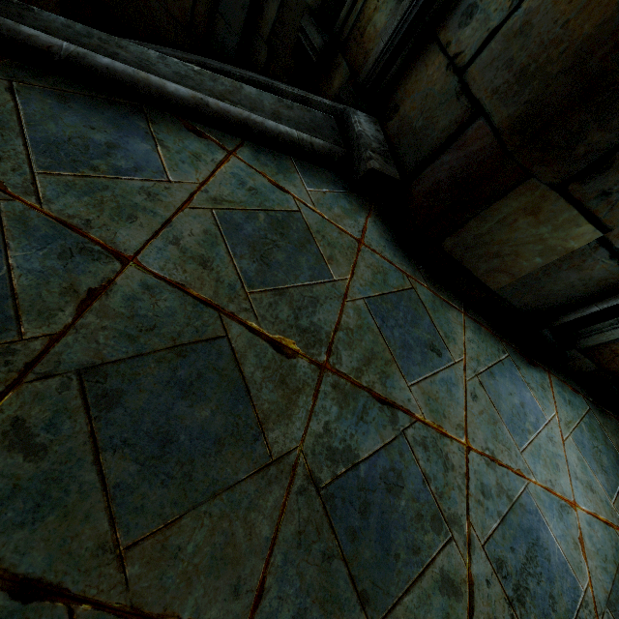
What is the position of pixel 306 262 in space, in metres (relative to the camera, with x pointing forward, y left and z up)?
(1.70, 0.02, 0.26)

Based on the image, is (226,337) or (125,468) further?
(226,337)

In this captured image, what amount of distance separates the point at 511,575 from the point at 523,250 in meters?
1.70

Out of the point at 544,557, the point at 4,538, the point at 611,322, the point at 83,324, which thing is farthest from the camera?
the point at 611,322

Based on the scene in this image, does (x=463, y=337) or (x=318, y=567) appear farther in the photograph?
(x=463, y=337)

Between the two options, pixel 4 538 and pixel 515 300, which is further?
pixel 515 300

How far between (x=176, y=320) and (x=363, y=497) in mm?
1048

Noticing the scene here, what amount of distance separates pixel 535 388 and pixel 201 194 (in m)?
2.58

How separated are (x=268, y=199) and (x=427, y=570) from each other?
1917 mm

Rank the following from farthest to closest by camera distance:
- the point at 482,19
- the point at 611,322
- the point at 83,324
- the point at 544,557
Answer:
the point at 611,322 > the point at 482,19 > the point at 544,557 > the point at 83,324

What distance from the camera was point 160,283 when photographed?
125 cm

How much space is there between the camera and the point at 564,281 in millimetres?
1935

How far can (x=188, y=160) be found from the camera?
1.61m

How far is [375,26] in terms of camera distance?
7.89 feet

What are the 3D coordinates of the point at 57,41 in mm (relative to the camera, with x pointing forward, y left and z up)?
(1441, 1173, 1250)

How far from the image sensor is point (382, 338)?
1.73 meters

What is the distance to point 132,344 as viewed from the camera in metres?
1.11

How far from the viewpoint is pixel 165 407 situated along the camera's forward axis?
3.53ft

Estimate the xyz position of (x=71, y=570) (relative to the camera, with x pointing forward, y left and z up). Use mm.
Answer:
(811, 624, -683)

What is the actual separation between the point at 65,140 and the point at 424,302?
6.79 ft

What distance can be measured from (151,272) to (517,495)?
7.20 feet

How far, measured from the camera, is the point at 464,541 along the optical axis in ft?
4.66

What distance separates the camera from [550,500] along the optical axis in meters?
1.82
